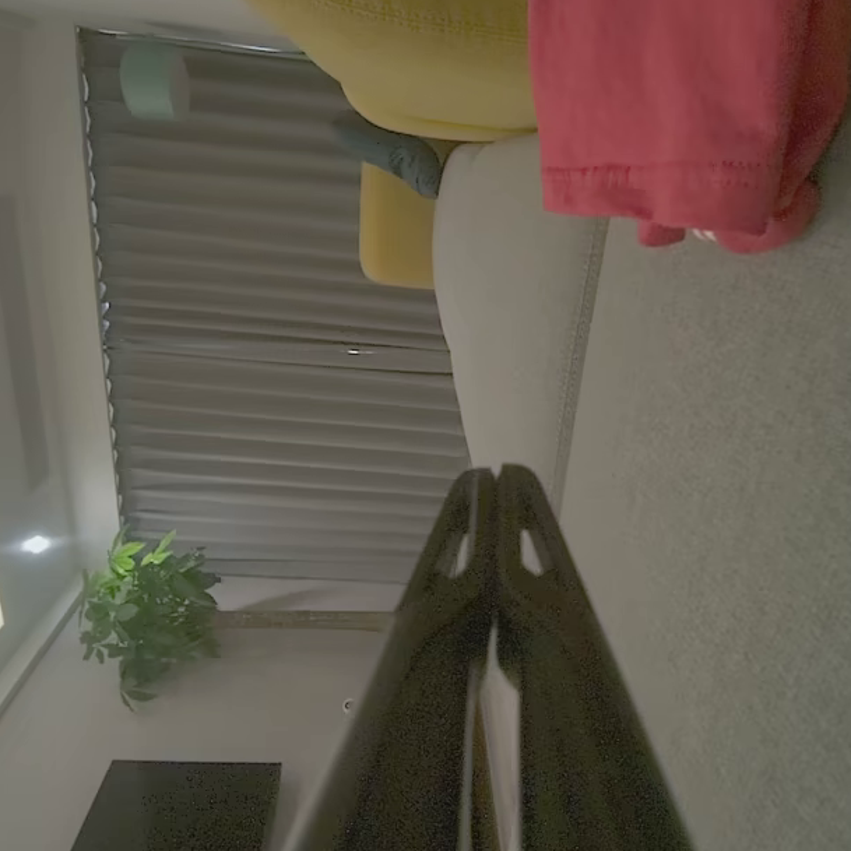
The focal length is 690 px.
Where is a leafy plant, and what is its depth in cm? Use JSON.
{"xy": [150, 607], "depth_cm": 342.3}
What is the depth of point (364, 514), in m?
4.421
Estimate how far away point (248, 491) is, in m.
4.268
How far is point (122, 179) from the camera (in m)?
3.521
